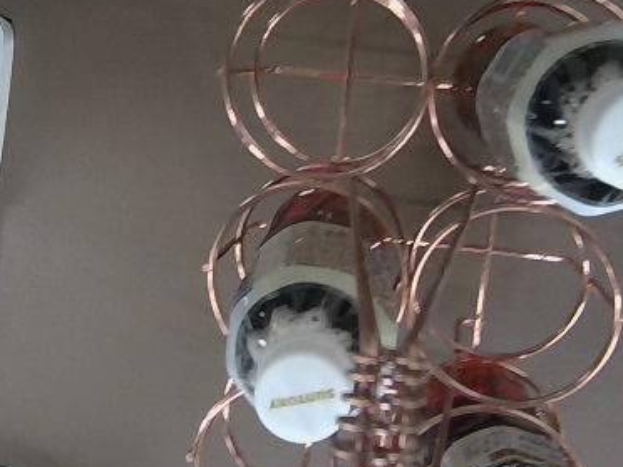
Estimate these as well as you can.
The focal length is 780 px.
The distance between the lens and the spot at pixel (610,223) is 47.8 centimeters.
The distance between the lens and the spot at pixel (581,392) is 50.2 centimeters.
The distance between the lens and the spot at pixel (359,77) is 47.8 centimeters.
